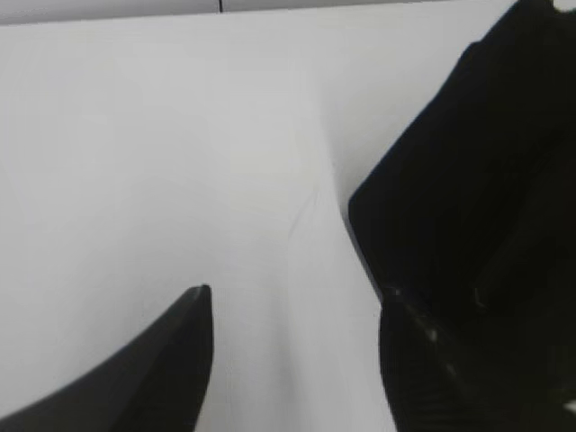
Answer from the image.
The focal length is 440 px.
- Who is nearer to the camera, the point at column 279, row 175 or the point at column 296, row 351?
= point at column 296, row 351
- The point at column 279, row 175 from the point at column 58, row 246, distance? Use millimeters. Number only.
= 152
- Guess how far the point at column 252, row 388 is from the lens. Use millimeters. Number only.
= 250
